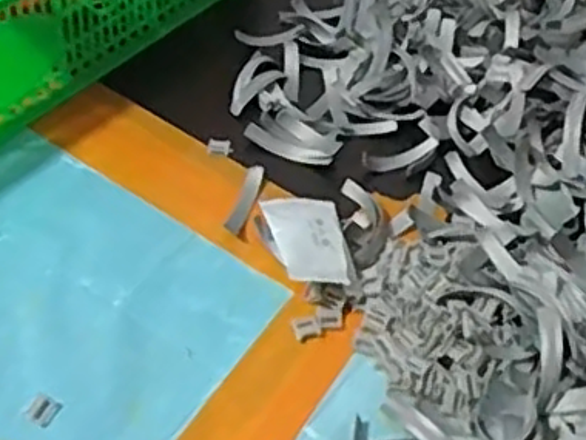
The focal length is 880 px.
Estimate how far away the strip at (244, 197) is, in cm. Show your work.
Endpoints: (260, 166), (231, 235)
True size ≈ 4.2 cm
Size in pixels = √((260 - 231)² + (235 - 166)²) = 75 px
Depth = focal length · true size / size in pixels = 880 · 4.2 / 75 = 49.3 cm
